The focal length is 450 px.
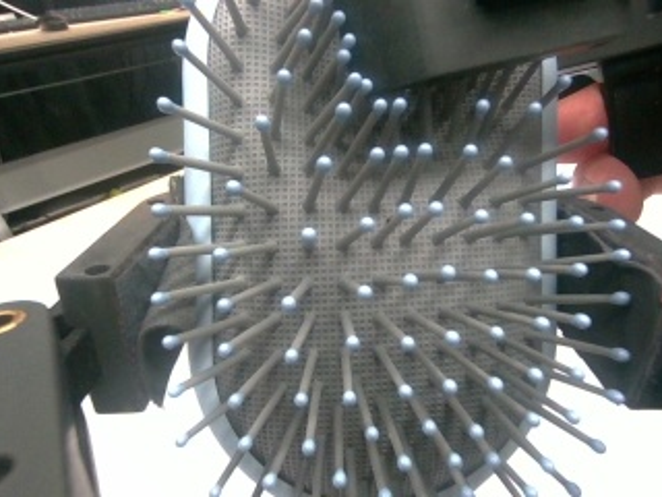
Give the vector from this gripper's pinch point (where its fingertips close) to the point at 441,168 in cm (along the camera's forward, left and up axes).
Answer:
(0.3, -1.8, 1.5)

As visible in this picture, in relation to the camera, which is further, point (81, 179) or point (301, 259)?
point (81, 179)

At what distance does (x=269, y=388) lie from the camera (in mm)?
97

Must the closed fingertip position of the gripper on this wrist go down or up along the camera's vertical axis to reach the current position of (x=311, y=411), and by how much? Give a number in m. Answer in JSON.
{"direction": "down", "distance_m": 0.037}

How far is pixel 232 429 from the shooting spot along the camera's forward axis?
98mm

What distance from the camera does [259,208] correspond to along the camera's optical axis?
91 millimetres

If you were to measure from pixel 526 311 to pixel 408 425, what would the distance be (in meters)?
0.035

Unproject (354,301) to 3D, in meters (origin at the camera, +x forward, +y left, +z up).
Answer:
(0.095, -0.005, -0.011)

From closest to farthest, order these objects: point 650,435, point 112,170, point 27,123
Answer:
point 650,435, point 27,123, point 112,170

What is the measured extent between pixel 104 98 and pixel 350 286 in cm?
182.6

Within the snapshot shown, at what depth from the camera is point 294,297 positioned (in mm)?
89

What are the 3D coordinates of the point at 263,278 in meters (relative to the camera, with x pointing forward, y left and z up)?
(0.093, 0.014, -0.006)

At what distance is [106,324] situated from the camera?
0.246ft

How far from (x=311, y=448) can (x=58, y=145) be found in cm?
180.1

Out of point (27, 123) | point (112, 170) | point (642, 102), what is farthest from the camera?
point (112, 170)

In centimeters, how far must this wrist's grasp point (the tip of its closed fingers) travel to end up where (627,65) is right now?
8.3

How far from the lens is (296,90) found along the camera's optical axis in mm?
106

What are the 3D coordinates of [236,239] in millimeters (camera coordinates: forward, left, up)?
(93, 19, 2)

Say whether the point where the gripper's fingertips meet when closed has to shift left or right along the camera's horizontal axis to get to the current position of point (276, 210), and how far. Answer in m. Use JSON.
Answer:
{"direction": "left", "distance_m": 0.021}

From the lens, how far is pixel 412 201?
95mm

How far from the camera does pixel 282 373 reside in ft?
0.314

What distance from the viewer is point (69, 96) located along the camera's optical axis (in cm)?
155.6

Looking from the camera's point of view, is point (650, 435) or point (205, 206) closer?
point (205, 206)

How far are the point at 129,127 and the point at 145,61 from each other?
25.0 cm

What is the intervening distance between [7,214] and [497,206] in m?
1.771

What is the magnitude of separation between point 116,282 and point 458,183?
0.260 feet

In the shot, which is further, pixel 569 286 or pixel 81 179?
pixel 81 179
